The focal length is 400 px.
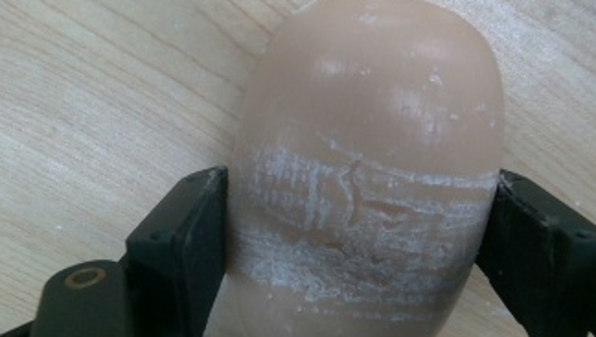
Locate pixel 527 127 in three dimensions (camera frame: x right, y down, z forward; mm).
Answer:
(58, -10, 97)

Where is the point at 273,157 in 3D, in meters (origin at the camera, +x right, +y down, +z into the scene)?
(-0.004, -0.002, 0.073)

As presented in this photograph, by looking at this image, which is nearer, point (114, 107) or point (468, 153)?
point (468, 153)

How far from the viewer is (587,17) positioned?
0.089 meters

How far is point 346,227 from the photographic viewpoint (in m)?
0.072

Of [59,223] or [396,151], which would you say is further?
[59,223]

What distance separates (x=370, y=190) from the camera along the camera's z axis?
70mm

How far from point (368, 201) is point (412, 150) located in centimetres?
1.2

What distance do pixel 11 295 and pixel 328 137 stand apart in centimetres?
11.5

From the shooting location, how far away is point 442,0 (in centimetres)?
9.1

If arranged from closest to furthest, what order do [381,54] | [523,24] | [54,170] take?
[381,54] → [523,24] → [54,170]

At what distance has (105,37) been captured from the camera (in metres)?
0.100

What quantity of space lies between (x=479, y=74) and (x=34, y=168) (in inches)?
4.45

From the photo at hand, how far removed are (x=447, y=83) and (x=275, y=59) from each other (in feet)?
0.103

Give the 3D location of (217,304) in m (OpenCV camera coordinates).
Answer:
(-0.023, 0.040, 0.117)

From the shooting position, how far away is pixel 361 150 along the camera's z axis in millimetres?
69

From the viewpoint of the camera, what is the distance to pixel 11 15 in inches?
3.97

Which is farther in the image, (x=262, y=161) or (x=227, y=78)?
(x=227, y=78)

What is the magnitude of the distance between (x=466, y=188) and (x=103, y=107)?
0.292 feet

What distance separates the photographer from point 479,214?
7.6 centimetres

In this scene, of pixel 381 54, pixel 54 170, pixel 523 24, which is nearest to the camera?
pixel 381 54

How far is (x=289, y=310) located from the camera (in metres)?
0.079

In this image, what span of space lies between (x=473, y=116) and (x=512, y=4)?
0.038 m
